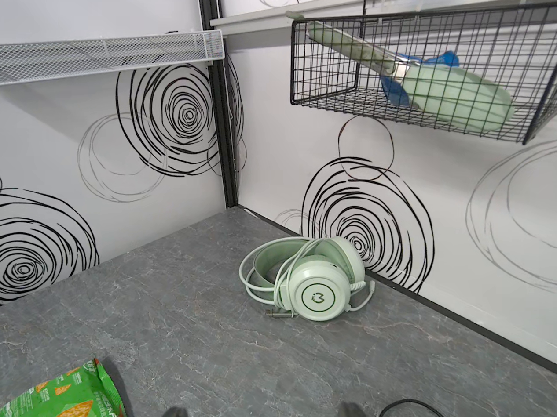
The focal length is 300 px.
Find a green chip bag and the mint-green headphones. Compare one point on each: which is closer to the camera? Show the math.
Green chip bag: pixel (70, 409), depth ≈ 35.4 cm
Mint-green headphones: pixel (313, 287), depth ≈ 45.3 cm
Depths: 35.4 < 45.3
Closer: green chip bag
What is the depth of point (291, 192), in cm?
75.3
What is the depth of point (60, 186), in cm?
63.5
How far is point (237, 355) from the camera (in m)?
0.45
